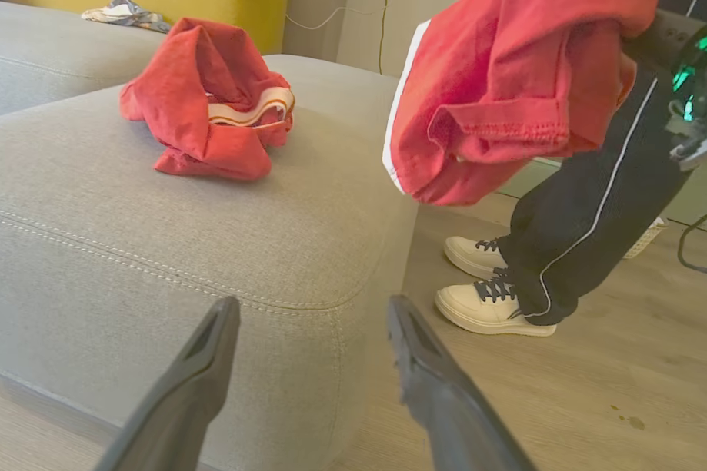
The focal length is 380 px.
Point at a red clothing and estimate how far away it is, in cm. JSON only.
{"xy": [181, 87], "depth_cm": 32.1}
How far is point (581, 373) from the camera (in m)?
0.77
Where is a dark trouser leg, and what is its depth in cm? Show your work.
Position in the image: (584, 214)
Endpoints: (560, 168), (636, 240)
Span in pixels = √((636 − 560)² + (240 − 168)²) = 105 px
True span ≈ 17.3 cm
Distance = focal length × true span ÷ span in pixels = 380 × 17.3 ÷ 105 = 62.6 cm
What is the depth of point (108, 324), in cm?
32.0
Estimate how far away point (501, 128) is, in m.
0.20
